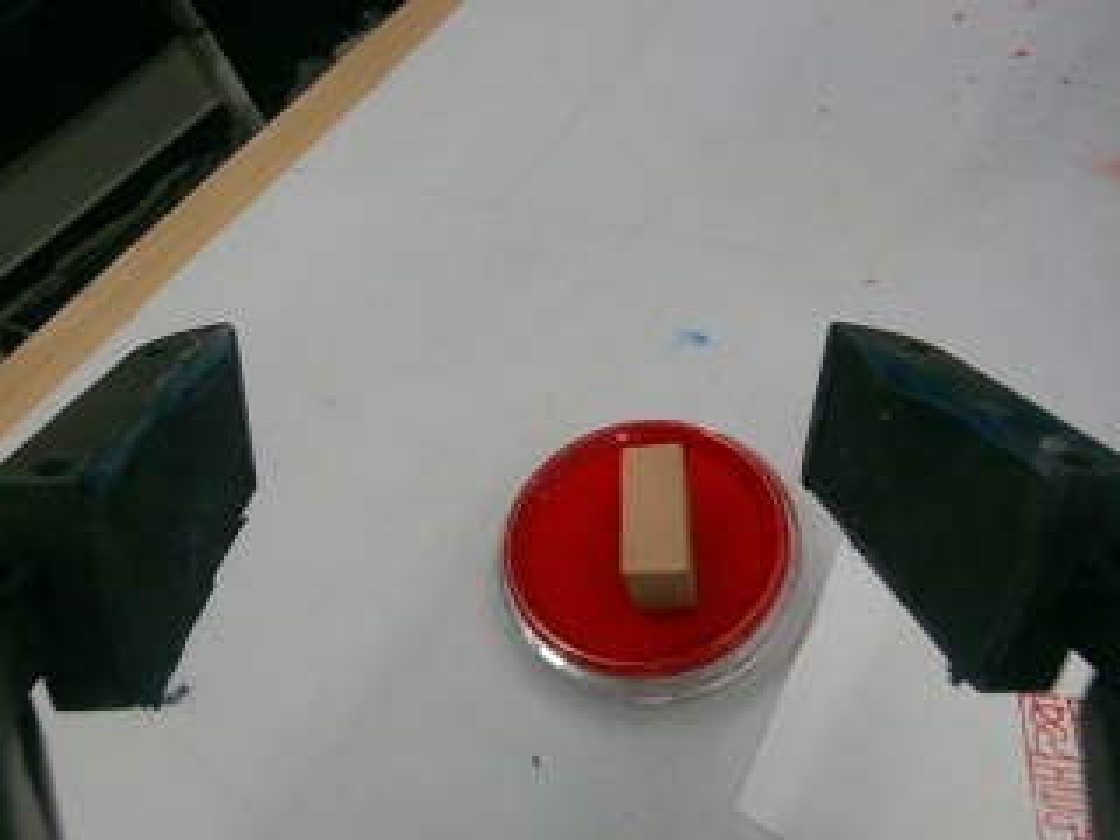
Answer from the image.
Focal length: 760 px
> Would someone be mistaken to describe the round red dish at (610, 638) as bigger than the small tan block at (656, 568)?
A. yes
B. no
B
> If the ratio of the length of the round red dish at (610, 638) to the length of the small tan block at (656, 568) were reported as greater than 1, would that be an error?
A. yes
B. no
B
